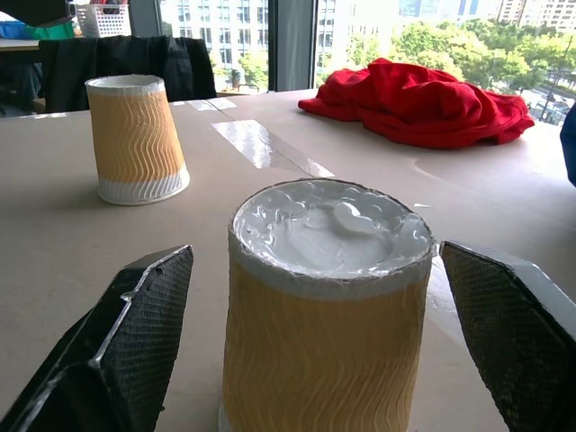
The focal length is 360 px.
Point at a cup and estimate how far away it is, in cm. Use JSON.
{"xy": [140, 166], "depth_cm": 26.8}
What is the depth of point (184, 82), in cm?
92.7
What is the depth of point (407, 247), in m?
0.085
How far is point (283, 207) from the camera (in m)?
0.105
